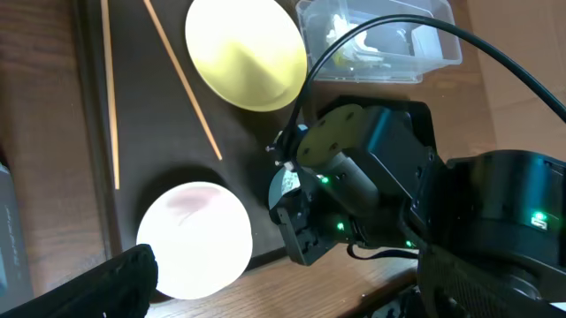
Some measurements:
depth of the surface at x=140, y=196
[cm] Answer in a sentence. Along the camera's viewing axis, the surface at x=140, y=196 is 31.8 centimeters out.
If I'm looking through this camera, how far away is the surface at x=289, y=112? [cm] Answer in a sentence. The surface at x=289, y=112 is at a depth of 44.3 centimeters.
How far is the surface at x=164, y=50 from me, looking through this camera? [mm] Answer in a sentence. In this image, the depth of the surface at x=164, y=50 is roughly 351 millimeters.
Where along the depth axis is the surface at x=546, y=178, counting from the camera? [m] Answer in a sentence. The surface at x=546, y=178 lies at roughly 0.151 meters from the camera.
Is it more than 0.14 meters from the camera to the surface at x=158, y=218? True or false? true
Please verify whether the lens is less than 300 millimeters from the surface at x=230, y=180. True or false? false
